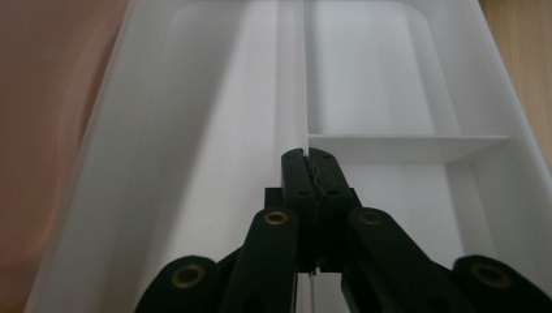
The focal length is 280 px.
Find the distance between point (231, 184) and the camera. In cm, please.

19.2 cm

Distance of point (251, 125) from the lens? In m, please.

0.209 m

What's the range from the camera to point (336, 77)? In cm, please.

21.9 cm

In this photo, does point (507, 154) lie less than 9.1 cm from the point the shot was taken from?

Nope

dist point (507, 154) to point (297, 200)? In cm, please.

15.3 cm

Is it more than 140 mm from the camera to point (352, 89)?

Yep

